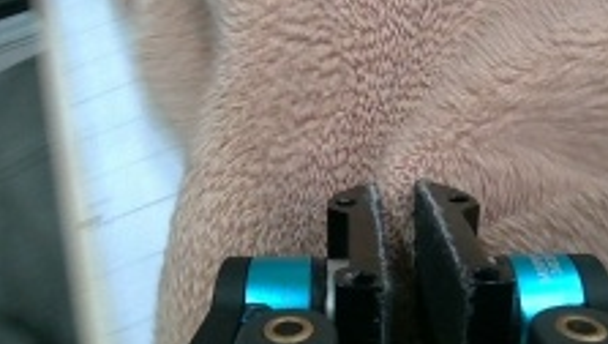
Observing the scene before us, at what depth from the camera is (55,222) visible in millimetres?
337

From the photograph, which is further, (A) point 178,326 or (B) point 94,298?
(B) point 94,298

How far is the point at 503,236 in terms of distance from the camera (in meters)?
0.128

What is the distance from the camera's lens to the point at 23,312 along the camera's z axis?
31.6 centimetres

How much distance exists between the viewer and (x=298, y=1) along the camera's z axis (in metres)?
0.171

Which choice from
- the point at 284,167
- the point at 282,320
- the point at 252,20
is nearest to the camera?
the point at 282,320

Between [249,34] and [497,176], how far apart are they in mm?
78

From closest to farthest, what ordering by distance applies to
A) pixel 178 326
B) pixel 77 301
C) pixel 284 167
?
1. pixel 178 326
2. pixel 284 167
3. pixel 77 301

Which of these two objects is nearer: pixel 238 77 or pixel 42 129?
pixel 238 77

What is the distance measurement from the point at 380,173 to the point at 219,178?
0.132ft

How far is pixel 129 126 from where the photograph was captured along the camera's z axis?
21.7 cm

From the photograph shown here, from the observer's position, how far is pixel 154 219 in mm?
191

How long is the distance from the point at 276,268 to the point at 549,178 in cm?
8.3

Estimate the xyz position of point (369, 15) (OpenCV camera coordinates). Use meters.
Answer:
(0.019, -0.044, 0.171)

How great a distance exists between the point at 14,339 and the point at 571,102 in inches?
11.34

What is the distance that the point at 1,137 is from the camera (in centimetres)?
34.5

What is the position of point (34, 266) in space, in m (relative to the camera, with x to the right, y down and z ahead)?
(-0.146, 0.051, 0.326)

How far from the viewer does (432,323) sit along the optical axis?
0.100 m

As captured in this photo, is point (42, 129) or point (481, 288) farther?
point (42, 129)

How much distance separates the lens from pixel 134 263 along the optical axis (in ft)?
0.599

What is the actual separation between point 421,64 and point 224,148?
0.198 feet

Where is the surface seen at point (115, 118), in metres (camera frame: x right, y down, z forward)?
(-0.068, -0.019, 0.221)

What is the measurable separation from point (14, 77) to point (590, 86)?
0.331 meters
